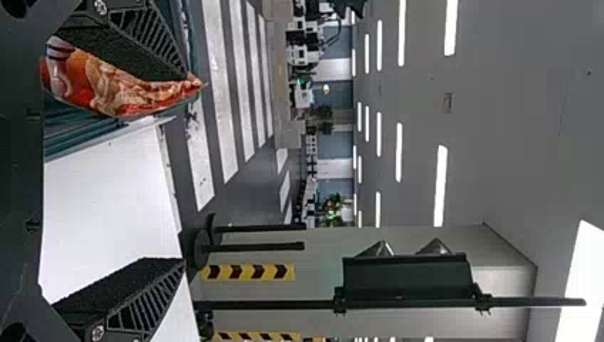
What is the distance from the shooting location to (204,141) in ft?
9.169

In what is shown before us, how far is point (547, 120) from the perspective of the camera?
221.4cm

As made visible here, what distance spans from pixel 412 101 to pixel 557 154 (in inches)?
141.35

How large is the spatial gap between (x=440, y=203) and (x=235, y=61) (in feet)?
10.910

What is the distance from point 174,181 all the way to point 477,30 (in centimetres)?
326.4

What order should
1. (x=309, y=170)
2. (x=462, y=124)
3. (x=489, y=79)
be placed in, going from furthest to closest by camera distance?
1. (x=309, y=170)
2. (x=462, y=124)
3. (x=489, y=79)

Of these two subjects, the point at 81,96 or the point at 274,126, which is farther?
the point at 274,126

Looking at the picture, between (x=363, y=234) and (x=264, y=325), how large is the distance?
1.257m

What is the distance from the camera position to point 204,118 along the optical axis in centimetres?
280.8

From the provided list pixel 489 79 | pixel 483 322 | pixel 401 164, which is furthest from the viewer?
pixel 401 164

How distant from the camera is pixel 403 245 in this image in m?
2.823

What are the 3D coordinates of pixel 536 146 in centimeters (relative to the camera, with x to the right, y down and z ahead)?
(179.4, -18.0, 234.5)

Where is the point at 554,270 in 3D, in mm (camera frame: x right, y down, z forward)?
(1807, 720, 2188)

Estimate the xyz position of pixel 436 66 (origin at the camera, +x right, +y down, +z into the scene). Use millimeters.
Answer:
(1888, -1453, 4316)

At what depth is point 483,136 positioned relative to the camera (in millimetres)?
3106

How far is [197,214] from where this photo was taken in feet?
8.550

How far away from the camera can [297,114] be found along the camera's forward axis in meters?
9.575

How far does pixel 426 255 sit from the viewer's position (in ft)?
5.822

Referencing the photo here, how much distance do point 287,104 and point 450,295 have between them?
634.3cm

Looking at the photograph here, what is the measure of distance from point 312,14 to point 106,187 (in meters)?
10.027

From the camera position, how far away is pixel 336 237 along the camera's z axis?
10.023 feet

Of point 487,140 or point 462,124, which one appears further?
point 462,124
